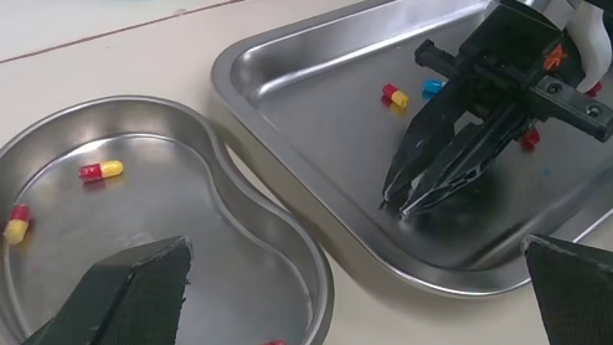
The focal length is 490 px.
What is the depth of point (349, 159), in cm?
26.2
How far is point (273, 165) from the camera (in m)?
0.236
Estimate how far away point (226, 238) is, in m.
0.221
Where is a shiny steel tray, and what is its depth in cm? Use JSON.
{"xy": [299, 83], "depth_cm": 30.6}
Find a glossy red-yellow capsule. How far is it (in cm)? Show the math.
Pixel: (109, 169)
Endpoints: (80, 175), (124, 166)
Size in pixels = √((124 - 80)² + (175 - 166)²) = 45 px
Actual size ≈ 2.1 cm
Distance = focal length · actual size / size in pixels = 490 · 2.1 / 45 = 22.9 cm
